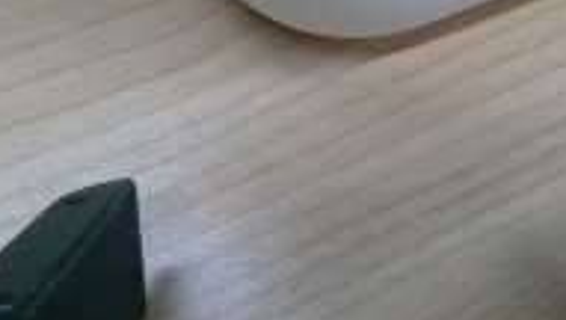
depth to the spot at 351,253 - 13.7 centimeters
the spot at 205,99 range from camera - 15.4 centimeters
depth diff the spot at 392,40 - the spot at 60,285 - 9.1 centimeters
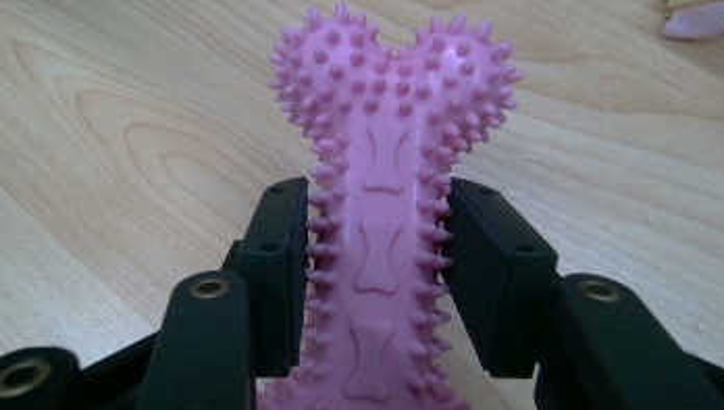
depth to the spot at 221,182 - 16.6 centimeters
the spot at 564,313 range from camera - 6.7 centimeters
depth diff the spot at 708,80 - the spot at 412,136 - 8.3 centimeters
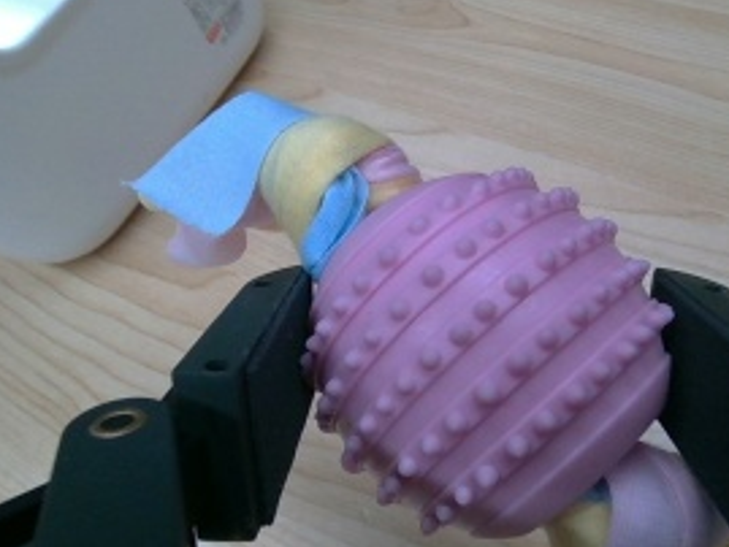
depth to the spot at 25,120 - 20.7 centimeters
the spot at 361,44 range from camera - 29.3 centimeters
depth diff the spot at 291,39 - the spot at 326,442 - 10.0 centimeters
